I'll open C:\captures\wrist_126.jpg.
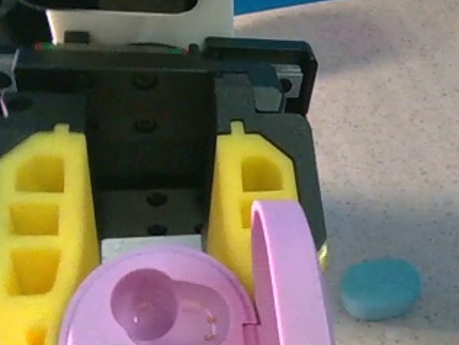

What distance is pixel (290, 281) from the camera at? 8.9 centimeters
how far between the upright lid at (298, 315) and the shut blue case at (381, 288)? 33.1 centimeters
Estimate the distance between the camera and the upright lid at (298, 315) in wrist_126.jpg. 8.6 centimeters
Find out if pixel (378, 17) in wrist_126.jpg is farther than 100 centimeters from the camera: Nope
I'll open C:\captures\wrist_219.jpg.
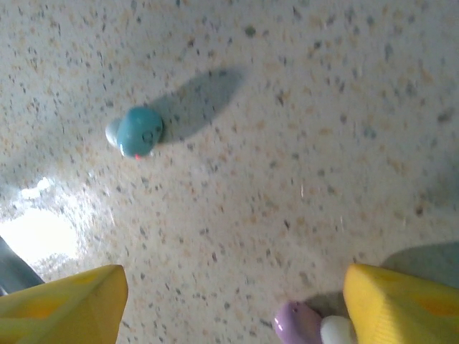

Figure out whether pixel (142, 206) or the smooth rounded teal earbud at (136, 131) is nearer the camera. The smooth rounded teal earbud at (136, 131)
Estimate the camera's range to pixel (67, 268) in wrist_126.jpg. 13.0 centimeters
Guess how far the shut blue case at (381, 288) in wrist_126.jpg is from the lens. 39.6 centimeters
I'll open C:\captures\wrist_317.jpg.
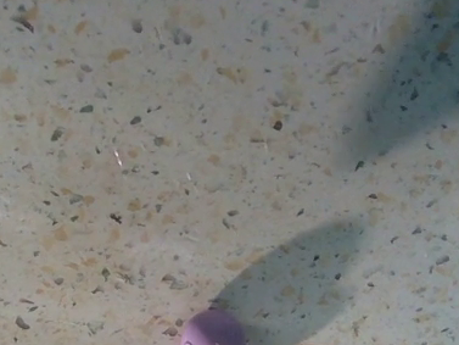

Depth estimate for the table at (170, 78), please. 9.6 centimeters
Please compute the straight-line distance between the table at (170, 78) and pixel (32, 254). 5.0 centimeters
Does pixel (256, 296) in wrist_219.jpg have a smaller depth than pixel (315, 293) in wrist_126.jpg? Nope
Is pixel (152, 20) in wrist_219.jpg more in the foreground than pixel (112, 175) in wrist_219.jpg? Yep
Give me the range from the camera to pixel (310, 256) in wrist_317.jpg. 11.7 centimeters
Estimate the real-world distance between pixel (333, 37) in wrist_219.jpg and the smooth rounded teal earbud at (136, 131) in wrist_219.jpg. 7.4 centimeters
